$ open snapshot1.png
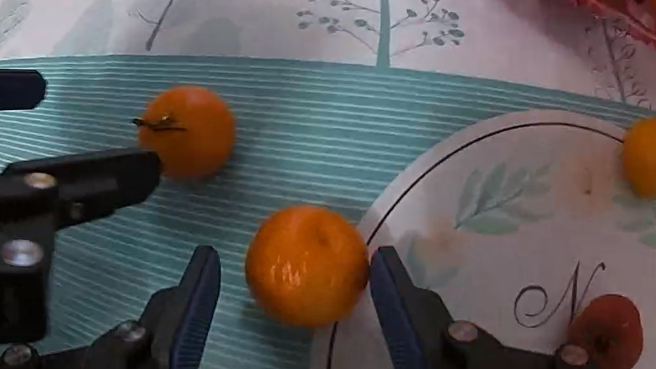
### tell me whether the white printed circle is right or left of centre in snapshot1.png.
Right

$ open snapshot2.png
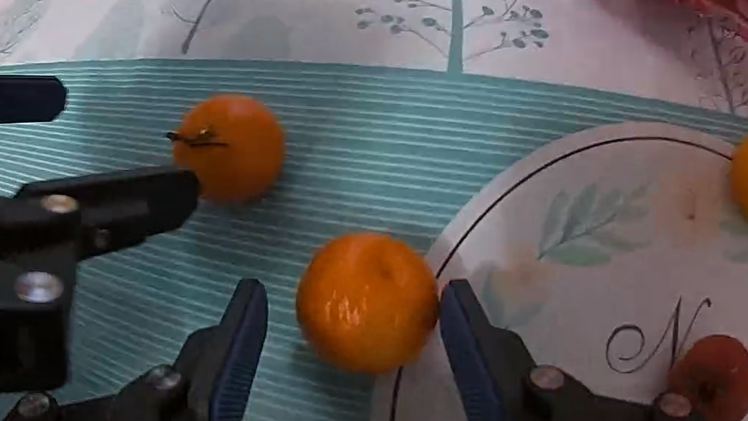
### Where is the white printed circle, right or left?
Right

